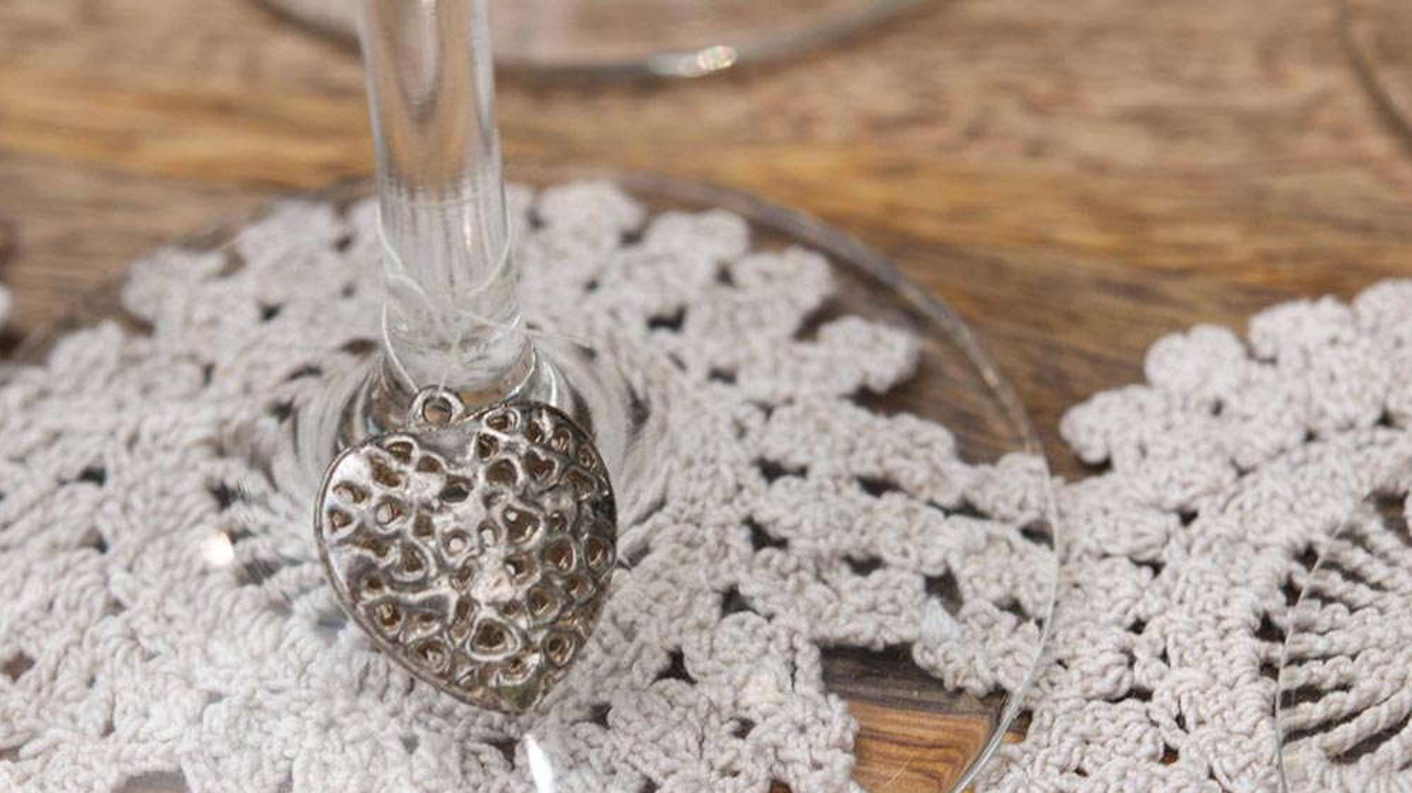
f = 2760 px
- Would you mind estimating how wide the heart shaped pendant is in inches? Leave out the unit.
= 0.8
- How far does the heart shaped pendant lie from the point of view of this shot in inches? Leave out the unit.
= 7.1
